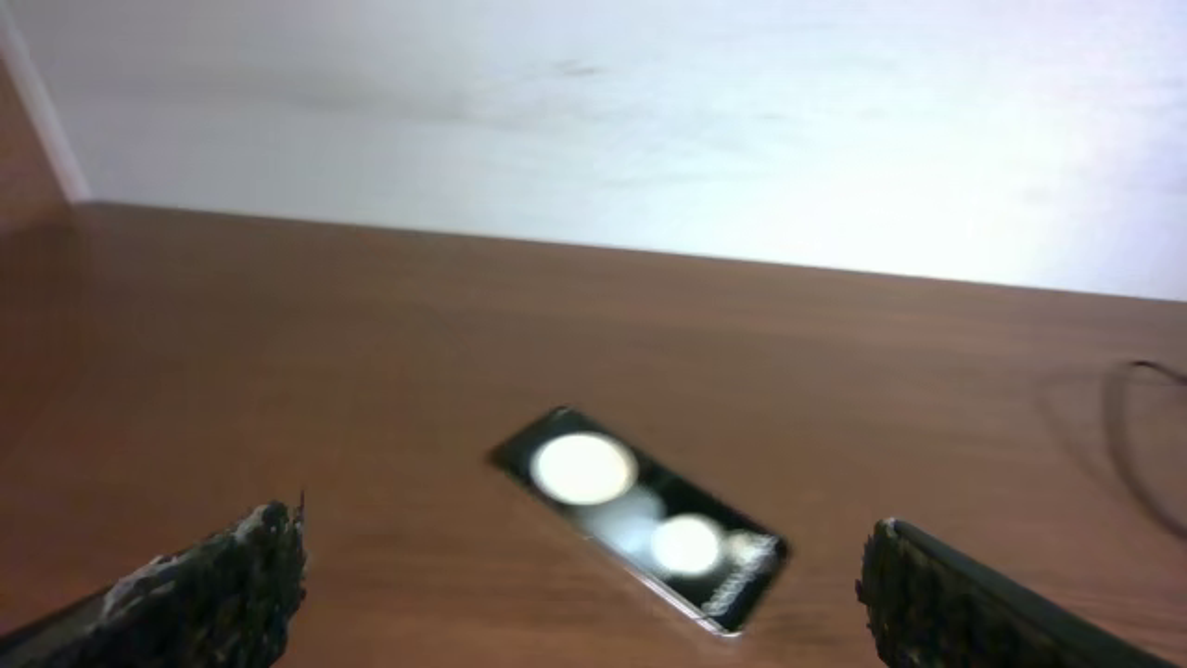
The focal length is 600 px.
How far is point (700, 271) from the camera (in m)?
0.603
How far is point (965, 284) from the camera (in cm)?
62.5
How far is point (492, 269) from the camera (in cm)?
57.2
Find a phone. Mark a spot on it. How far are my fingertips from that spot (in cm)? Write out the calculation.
Where the fingertips would meet: pixel (587, 548), depth ~ 9.5 cm
Phone: pixel (707, 557), depth ~ 30.9 cm
Ahead = object depth - fingertip depth = 30.9 - 9.5 = 21.4 cm
Right of the fingertips ~ 5.9 cm
Down from the fingertips ~ 8.0 cm
Straight-line distance = sqrt(ahead**2 + right**2 + down**2) = sqrt(21.4**2 + 5.9**2 + 8.0**2) = 23.6 cm
